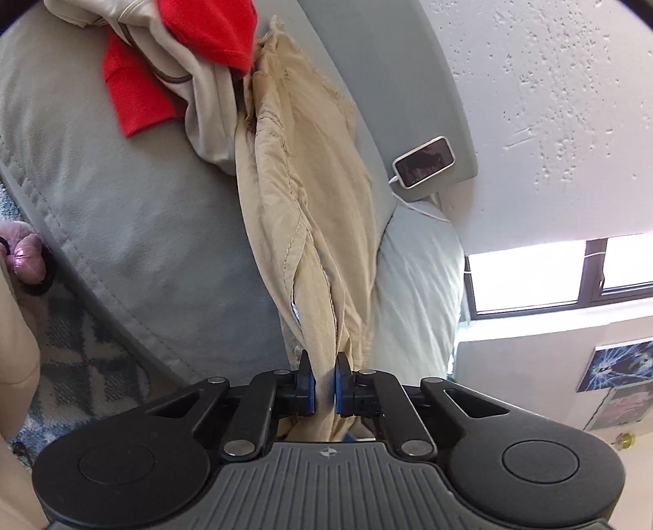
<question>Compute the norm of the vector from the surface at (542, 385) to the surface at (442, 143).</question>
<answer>around 1541mm</answer>
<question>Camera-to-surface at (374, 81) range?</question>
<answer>around 585mm</answer>
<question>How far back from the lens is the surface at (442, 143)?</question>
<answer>around 677mm</answer>
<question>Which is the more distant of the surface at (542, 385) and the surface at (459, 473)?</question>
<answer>the surface at (542, 385)</answer>
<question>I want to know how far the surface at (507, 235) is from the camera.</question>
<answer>around 940mm</answer>
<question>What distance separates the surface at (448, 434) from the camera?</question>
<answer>around 69mm</answer>
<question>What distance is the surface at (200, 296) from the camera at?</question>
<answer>around 195mm</answer>
